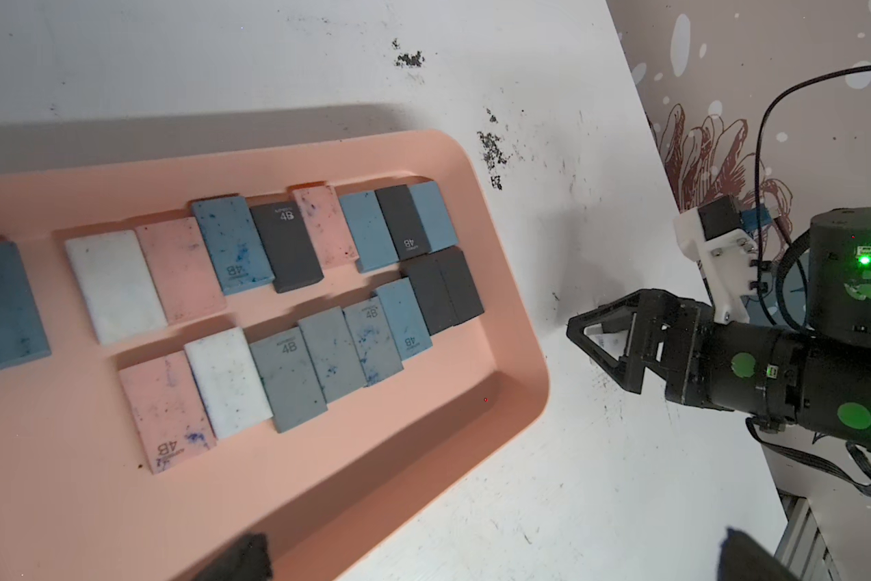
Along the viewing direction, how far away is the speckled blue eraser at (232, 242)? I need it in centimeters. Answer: 23.2 cm, roughly.
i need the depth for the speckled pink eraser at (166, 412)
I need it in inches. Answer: I'd estimate 7.9 in.
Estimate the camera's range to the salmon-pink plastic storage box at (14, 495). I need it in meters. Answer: 0.174 m from the camera.
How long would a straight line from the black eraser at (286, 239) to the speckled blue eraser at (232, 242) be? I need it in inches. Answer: Just about 1.0 in.
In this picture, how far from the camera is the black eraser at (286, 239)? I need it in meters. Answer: About 0.249 m.
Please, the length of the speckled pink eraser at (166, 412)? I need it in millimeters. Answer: My estimate is 44 mm.
